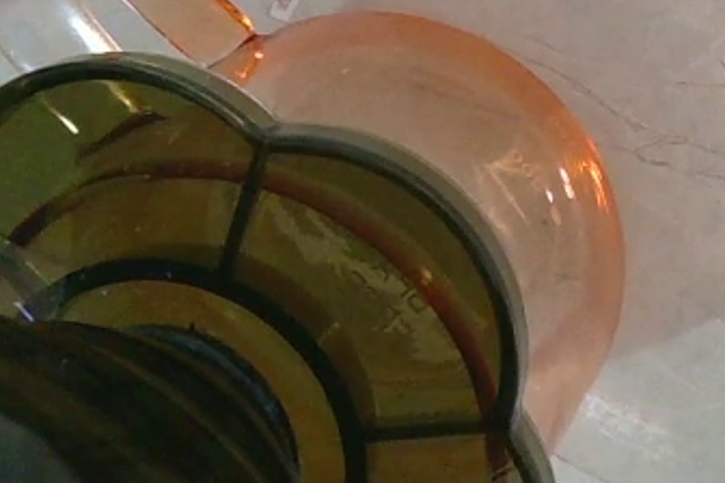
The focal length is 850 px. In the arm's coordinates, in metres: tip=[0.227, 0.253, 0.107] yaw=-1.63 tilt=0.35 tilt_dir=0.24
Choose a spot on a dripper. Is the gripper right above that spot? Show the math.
Dripper: pixel (173, 313)
Going straight down, the gripper lands at: (502, 426)
Gap right in the image ~ -0.039 m
Gap up in the image ~ 0.012 m
Image right, in the arm's axes = (cos(yaw), sin(yaw)) = (cos(-1.63), sin(-1.63)) = (-0.059, -0.998)
Image up, in the arm's axes = (-sin(yaw), cos(yaw)) = (0.998, -0.059)
Move = gap right * image right + gap up * image up = -0.039 * (-0.059, -0.998) + 0.012 * (0.998, -0.059) = (0.014, 0.038) m
Target = tip + move = (0.227, 0.253) + (0.014, 0.038) = (0.241, 0.291) m
Length of the move = sqrt(0.014**2 + 0.038**2) = 0.040 m
Lined up (within 0.02 m)? 0.040 >= 0.02, so no
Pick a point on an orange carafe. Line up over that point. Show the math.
Orange carafe: pixel (518, 184)
Going straight down, the gripper lands at: (502, 426)
Gap right in the image ~ -0.006 m
Gap up in the image ~ 0.010 m
Image right, in the arm's axes = (cos(yaw), sin(yaw)) = (cos(-1.63), sin(-1.63)) = (-0.059, -0.998)
Image up, in the arm's axes = (-sin(yaw), cos(yaw)) = (0.998, -0.059)
Move = gap right * image right + gap up * image up = -0.006 * (-0.059, -0.998) + 0.010 * (0.998, -0.059) = (0.010, 0.005) m
Target = tip + move = (0.227, 0.253) + (0.010, 0.005) = (0.237, 0.258) m
Length of the move = sqrt(0.010**2 + 0.005**2) = 0.011 m
Lined up to begin with (within 0.02 m)? 0.011 < 0.02, so yes
